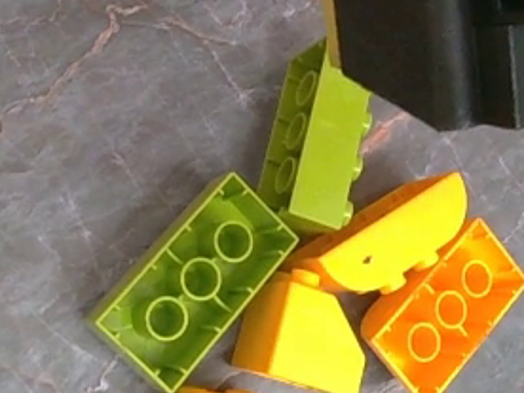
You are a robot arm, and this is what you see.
In the picture, would the yellow slope be moved right or left to get to the flat green brick located at (194, 283)?
left
Is the flat green brick located at (194, 283) too wide to be grasped by fingers that can open only to 5 cm?
No.
Taking the orange brick located at (445, 312) as reference, does the flat green brick located at (194, 283) lie to the right or left of it in the picture?
left
Would the robot find the yellow slope narrow enough for its fingers, which open to 2 cm?
No.
